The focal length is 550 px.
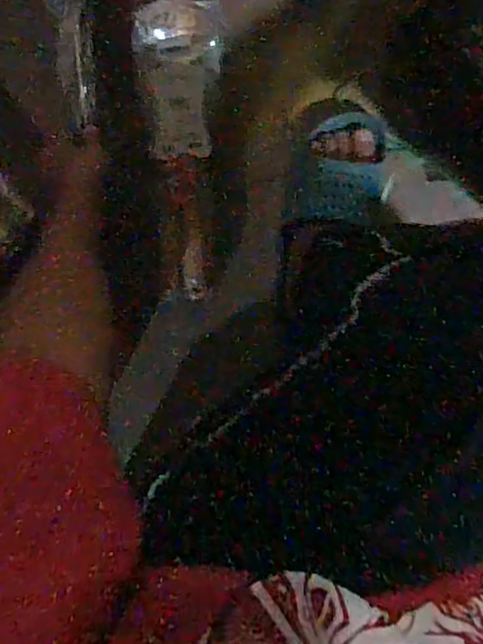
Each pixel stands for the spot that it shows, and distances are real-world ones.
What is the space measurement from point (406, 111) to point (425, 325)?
0.25m

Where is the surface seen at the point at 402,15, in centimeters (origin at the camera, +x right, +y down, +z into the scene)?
(19.2, -36.3, 58.1)

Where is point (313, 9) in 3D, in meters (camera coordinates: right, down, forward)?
(0.090, -0.384, 0.599)

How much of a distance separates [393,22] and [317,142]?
0.550 feet

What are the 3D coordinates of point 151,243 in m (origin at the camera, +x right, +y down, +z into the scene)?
(-0.109, -0.106, 0.666)

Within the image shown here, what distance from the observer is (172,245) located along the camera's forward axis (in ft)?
2.20

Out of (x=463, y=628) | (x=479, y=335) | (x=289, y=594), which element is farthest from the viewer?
(x=479, y=335)

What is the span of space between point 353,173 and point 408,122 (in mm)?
89

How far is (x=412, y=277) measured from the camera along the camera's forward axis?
658mm

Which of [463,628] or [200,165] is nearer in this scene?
[463,628]

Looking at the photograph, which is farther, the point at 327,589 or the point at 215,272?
the point at 215,272

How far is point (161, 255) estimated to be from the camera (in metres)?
0.67

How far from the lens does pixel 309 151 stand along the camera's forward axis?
650 millimetres

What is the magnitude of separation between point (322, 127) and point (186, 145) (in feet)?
0.55

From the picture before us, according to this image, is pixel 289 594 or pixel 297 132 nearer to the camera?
pixel 289 594

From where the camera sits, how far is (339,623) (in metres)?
0.32

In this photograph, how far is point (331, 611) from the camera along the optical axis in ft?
1.04

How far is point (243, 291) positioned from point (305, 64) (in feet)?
0.95

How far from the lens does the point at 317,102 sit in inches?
25.10

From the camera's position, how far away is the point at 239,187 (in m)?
0.66

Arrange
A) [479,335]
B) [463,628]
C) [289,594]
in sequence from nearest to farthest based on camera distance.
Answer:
[289,594] < [463,628] < [479,335]

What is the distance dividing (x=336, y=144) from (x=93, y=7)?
1.122 ft

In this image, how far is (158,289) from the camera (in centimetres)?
67.5
